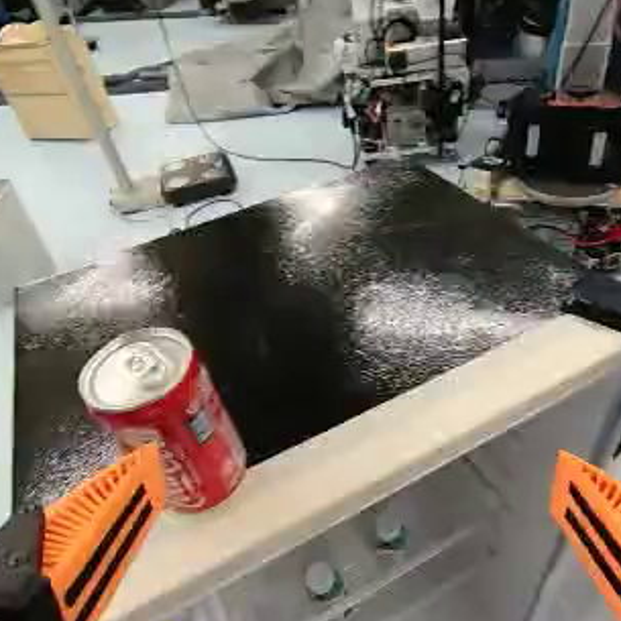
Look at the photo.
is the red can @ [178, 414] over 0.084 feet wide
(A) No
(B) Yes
(B)
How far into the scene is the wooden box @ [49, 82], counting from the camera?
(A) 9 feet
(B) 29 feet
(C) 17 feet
(A)
